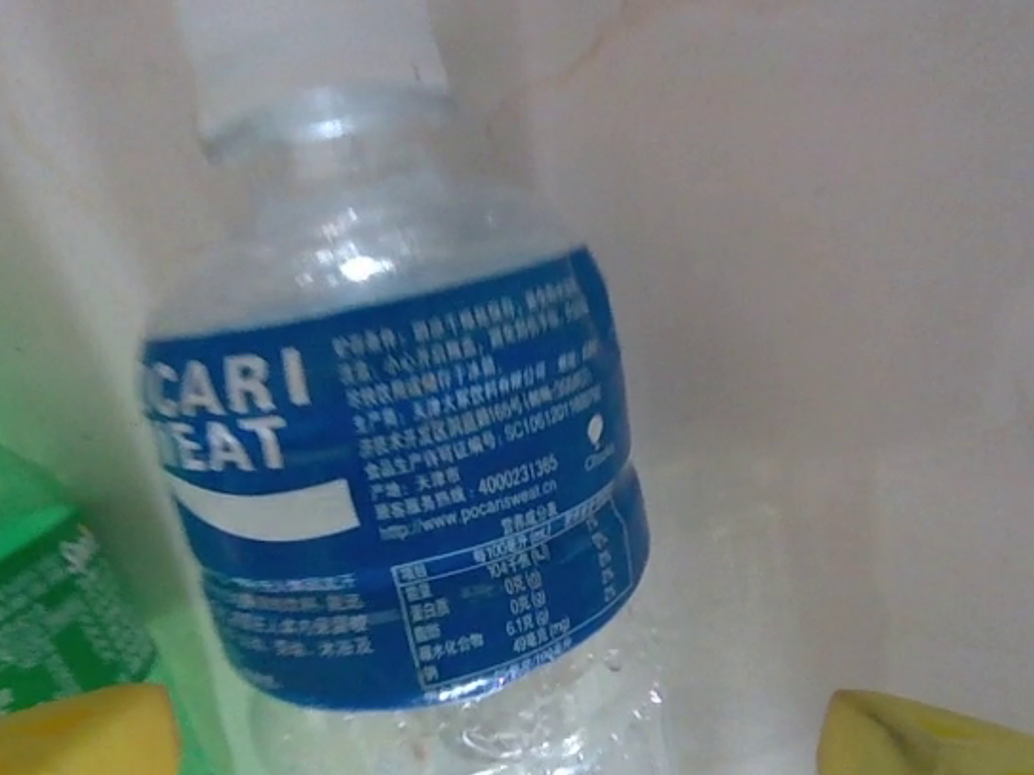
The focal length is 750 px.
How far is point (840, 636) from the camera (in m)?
0.147
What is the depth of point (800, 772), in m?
0.156
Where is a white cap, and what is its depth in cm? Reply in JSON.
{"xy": [258, 52], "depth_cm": 12.1}
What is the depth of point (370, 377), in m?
0.073
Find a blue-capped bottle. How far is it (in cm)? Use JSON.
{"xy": [385, 381], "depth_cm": 7.4}
